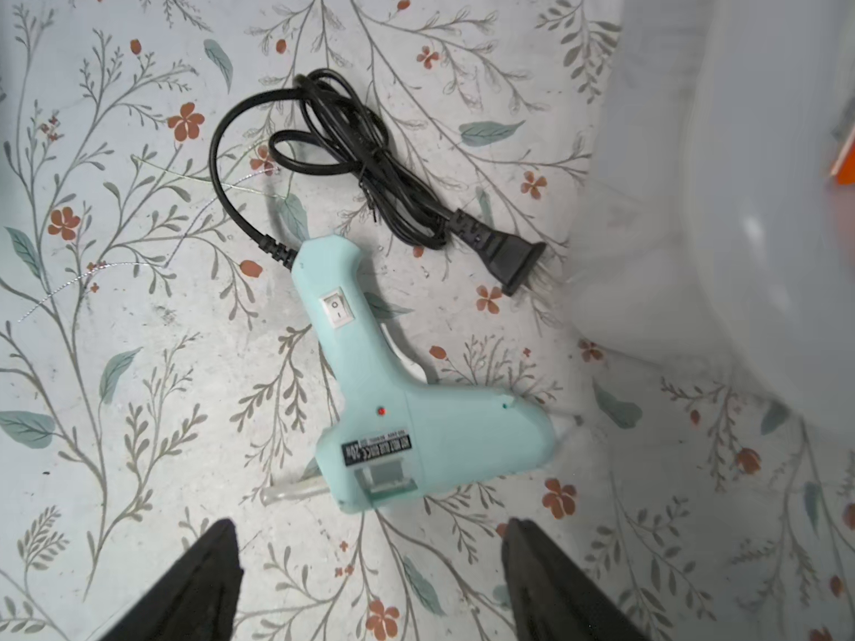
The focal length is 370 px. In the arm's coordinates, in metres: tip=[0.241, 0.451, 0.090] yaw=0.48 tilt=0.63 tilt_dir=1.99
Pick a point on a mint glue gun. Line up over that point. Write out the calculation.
Mint glue gun: pixel (421, 438)
Going straight down, the gripper lands at: (373, 485)
Error right in the image ≈ 0.019 m
Error up in the image ≈ 0.017 m
Image right, in the arm's axes = (cos(yaw), sin(yaw)) = (cos(0.48), sin(0.48)) = (0.887, 0.462)
Image up, in the arm's axes = (-sin(yaw), cos(yaw)) = (-0.462, 0.887)
Move = error right · image right + error up · image up = 0.019 · (0.887, 0.462) + 0.017 · (-0.462, 0.887) = (0.009, 0.024) m
Goal = tip + move = (0.241, 0.451) + (0.009, 0.024) = (0.250, 0.475) m
Distance to move = √(0.009² + 0.024²) = 0.026 m
Lined up to begin with (within 0.02 m)? 0.026 ≥ 0.02, so no
